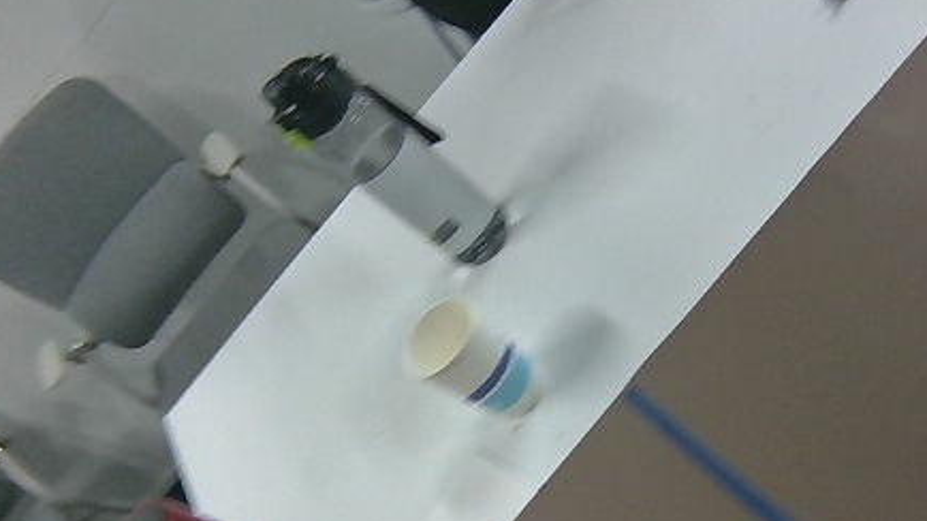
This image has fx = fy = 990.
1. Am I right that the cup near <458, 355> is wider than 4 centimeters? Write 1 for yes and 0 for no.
1
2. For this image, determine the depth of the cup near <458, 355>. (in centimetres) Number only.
74.1
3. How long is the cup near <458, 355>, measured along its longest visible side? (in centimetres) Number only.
11.7
